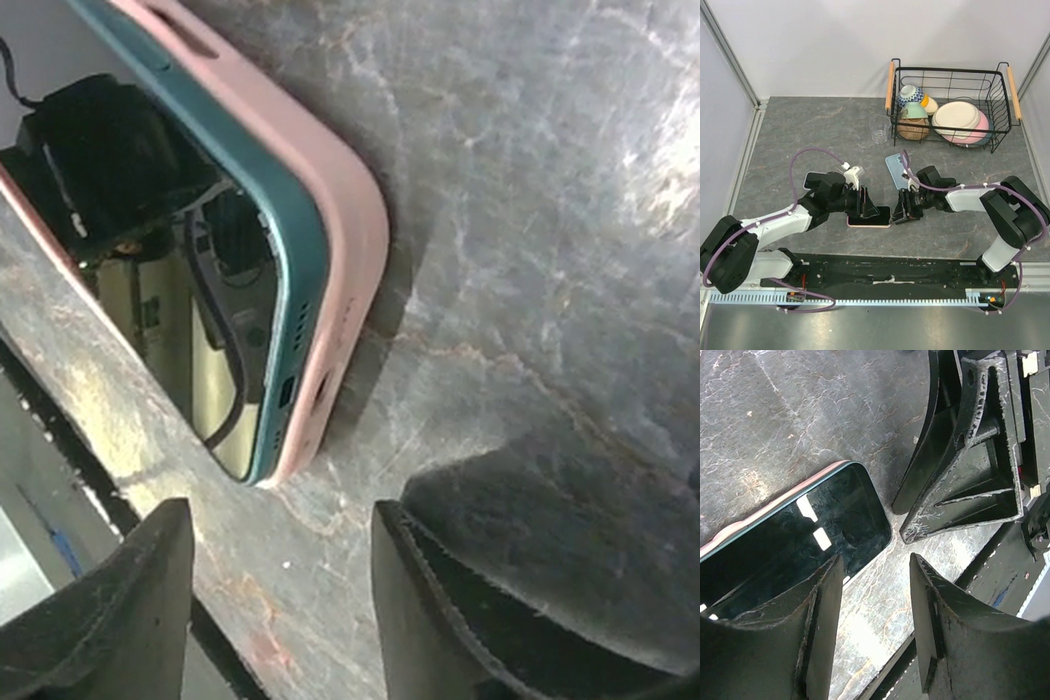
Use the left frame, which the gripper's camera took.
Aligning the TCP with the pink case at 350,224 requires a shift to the right.
